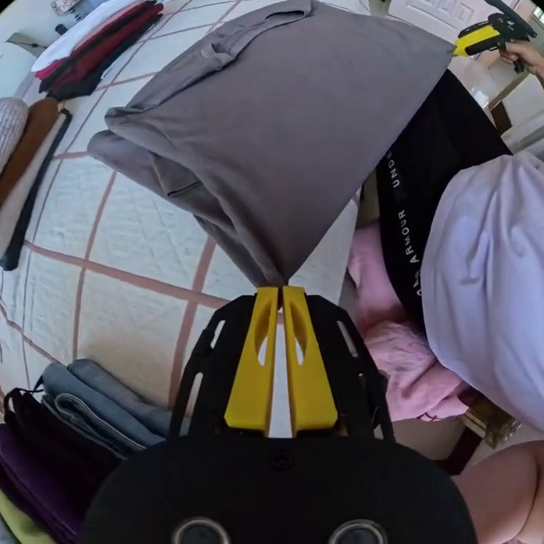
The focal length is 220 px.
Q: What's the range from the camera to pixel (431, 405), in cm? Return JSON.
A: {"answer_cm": 27.8}
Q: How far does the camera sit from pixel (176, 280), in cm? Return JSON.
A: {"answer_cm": 24.8}
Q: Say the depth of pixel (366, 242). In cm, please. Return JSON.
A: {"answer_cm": 45.5}
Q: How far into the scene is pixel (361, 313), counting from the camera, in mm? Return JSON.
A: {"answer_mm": 489}
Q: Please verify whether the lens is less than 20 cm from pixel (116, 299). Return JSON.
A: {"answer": false}
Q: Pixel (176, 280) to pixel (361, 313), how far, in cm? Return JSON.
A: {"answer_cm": 41.7}
